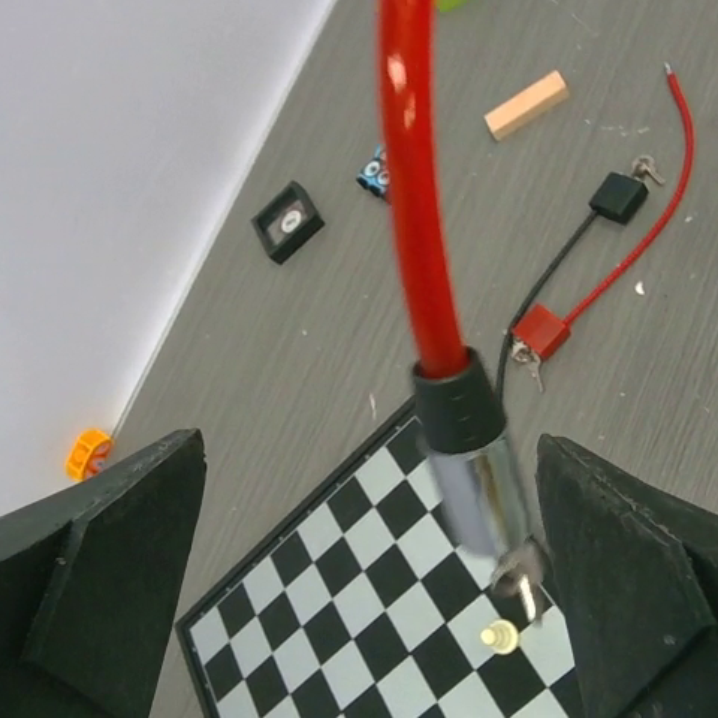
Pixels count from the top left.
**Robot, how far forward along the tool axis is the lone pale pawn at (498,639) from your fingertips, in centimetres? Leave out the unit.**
5.1

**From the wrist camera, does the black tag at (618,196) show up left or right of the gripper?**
right

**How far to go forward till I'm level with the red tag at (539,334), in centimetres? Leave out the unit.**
25.2

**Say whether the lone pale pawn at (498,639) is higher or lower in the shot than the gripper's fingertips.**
lower

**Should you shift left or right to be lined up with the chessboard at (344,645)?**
left

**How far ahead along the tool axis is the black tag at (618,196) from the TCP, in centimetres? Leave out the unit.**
33.5

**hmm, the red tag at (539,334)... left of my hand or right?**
right

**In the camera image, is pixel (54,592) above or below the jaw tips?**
below

